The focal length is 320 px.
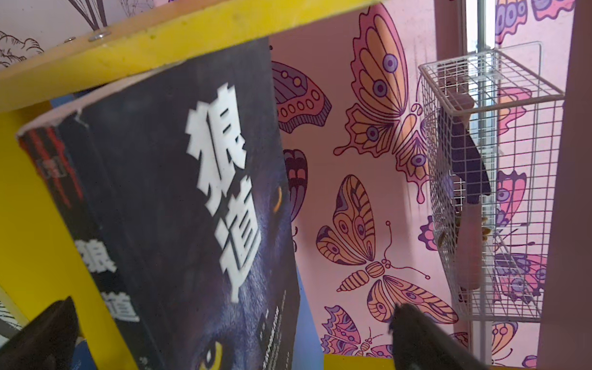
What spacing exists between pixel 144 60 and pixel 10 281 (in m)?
0.200

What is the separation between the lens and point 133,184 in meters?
0.085

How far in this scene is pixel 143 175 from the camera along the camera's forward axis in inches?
3.52

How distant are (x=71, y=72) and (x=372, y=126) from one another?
0.483m

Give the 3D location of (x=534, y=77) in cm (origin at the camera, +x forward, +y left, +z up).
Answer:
(46.9, -30.0, 13.4)

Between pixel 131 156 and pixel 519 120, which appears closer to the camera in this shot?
pixel 131 156

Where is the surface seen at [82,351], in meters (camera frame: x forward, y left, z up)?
(0.229, 0.155, -0.113)

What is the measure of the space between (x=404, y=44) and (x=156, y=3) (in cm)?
36.9

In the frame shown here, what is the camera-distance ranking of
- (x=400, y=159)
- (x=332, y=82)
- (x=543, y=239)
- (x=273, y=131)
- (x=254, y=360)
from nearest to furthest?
(x=254, y=360) < (x=273, y=131) < (x=332, y=82) < (x=400, y=159) < (x=543, y=239)

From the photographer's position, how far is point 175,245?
4.22 inches

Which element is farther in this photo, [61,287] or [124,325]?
[61,287]

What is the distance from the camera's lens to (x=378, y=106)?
20.44 inches

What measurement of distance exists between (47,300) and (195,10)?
242 millimetres

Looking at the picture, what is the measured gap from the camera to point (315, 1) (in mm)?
84

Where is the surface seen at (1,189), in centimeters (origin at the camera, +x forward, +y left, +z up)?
(19.0, 19.9, -0.4)

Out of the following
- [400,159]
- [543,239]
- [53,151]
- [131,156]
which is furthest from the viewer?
[543,239]

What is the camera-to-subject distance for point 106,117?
0.074 meters

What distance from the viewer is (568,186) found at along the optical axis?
32.5 centimetres

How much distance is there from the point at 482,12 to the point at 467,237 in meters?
0.256

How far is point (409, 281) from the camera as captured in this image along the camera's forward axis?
2.342 feet

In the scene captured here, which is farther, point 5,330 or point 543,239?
point 543,239

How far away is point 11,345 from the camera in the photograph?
64 mm

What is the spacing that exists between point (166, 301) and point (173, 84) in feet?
0.218
